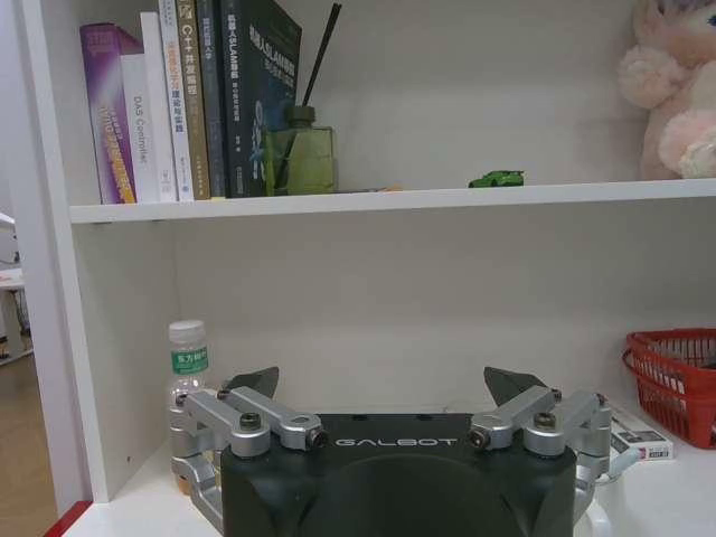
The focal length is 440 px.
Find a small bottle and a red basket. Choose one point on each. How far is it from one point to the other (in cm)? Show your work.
Small bottle: pixel (299, 157), depth ≈ 56.8 cm
Red basket: pixel (677, 391), depth ≈ 58.1 cm
Gap across the image ≈ 58.6 cm
Depth gap = 58.1 - 56.8 = 1.3 cm
Total distance = sqrt(gap across the image^2 + depth gap^2) = sqrt(58.6^2 + 1.3^2) = 58.6 cm
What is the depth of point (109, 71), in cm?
50.2
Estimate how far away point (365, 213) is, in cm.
69.7
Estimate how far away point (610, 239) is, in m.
0.695
